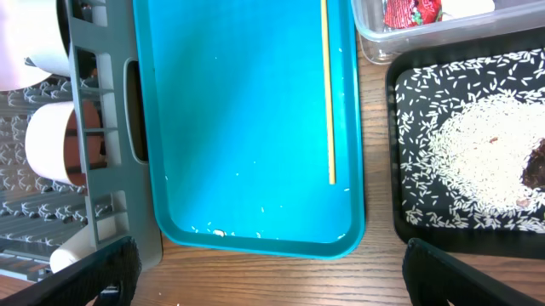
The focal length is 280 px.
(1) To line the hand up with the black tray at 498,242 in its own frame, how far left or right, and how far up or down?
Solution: Go 21.8cm to the right and 11.7cm down.
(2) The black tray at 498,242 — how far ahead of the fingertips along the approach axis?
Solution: Something like 13.3cm.
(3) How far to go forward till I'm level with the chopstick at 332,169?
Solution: 21.1cm or so.
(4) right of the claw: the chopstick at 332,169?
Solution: Yes.
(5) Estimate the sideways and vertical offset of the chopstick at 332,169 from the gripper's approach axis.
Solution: You'd move 7.1cm to the right and 8.0cm down.
